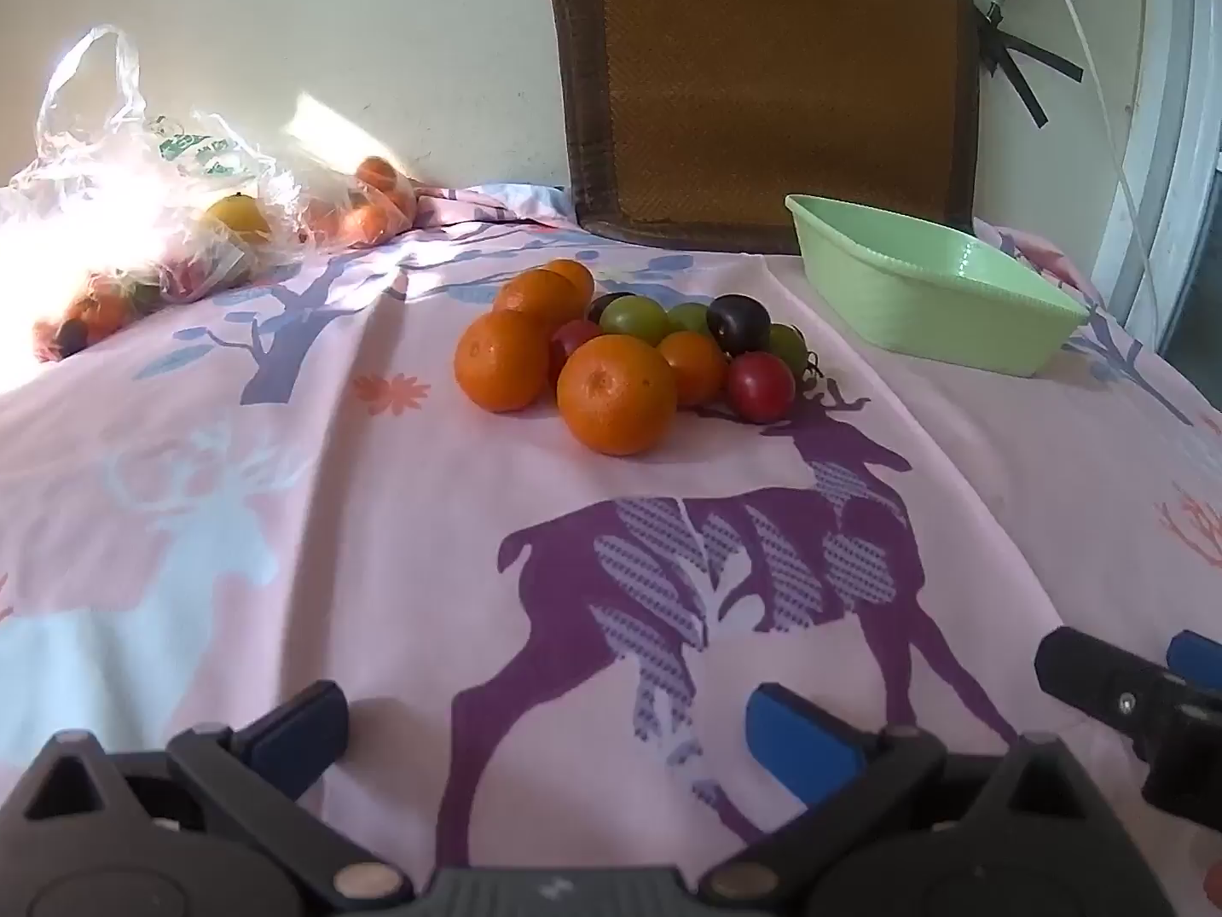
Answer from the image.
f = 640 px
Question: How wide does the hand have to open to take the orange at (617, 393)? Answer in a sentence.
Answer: My estimate is 41 millimeters.

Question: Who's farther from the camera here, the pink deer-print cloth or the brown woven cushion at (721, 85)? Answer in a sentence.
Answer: The brown woven cushion is more distant.

